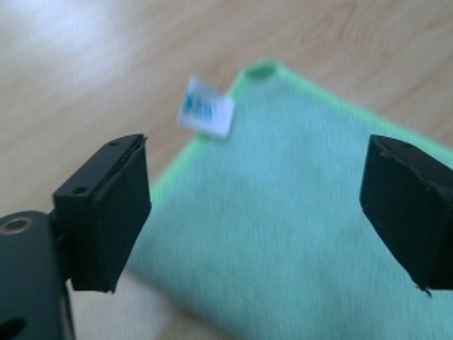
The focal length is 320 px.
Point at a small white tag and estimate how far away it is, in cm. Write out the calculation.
Position in the image: (207, 106)
Endpoints: (184, 99), (232, 116)
Span in pixels = √((232 - 184)² + (116 - 99)²) = 51 px
Real span ≈ 2.8 cm
Distance from the camera = focal length × real span / span in pixels = 320 × 2.8 / 51 = 17.6 cm
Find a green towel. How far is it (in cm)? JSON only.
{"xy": [260, 248], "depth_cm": 14.1}
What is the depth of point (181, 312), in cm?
12.7
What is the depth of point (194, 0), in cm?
22.1
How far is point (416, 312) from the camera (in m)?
0.13
